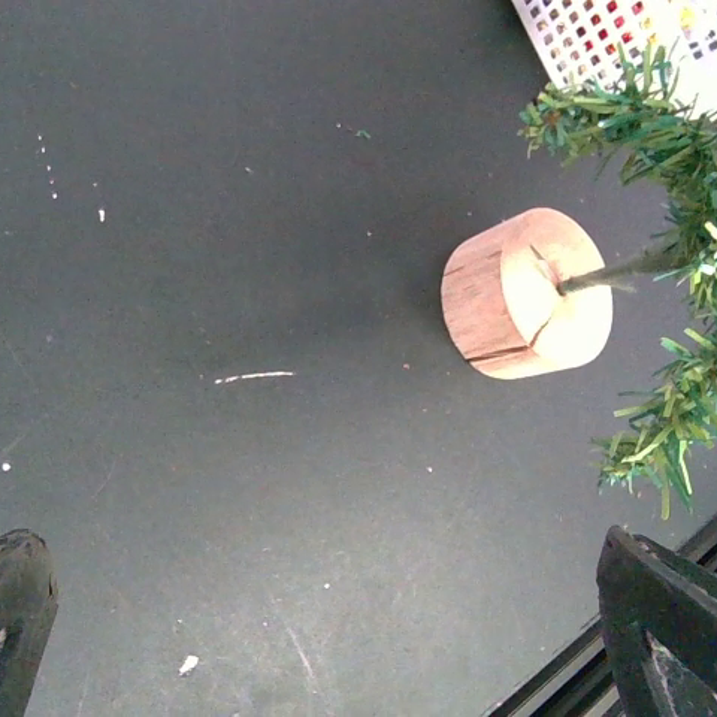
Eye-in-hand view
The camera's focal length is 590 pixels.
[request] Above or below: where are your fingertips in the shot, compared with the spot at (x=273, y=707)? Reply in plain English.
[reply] In the shot, the fingertips are above the spot at (x=273, y=707).
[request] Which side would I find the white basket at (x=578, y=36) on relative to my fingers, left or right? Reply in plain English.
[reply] To reach the white basket at (x=578, y=36), the hand has to go right.
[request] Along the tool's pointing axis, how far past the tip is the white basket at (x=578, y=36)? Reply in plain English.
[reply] Along the gripper's pointing direction, the white basket at (x=578, y=36) lies ahead of the fingertips by 38.6 centimetres.
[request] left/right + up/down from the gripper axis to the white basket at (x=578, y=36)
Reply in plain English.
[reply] Aligning the claw with the white basket at (x=578, y=36) in the end effector's frame takes 16.7 centimetres right and 10.2 centimetres up.
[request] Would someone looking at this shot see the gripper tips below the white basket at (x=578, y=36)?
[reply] Yes.
